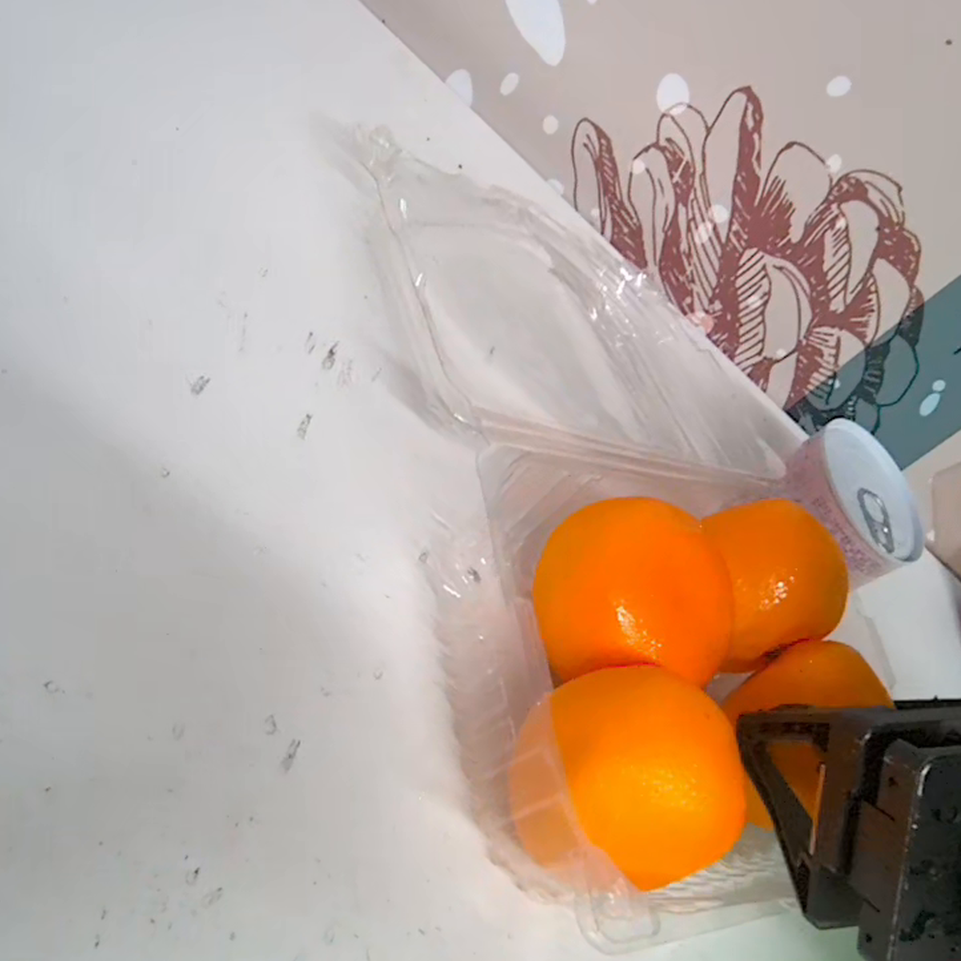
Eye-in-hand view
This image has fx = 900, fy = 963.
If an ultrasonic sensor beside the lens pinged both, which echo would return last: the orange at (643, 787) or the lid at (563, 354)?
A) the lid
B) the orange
A
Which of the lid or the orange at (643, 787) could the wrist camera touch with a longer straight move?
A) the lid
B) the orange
A
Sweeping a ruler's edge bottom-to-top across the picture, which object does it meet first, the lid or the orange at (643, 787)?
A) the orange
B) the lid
A
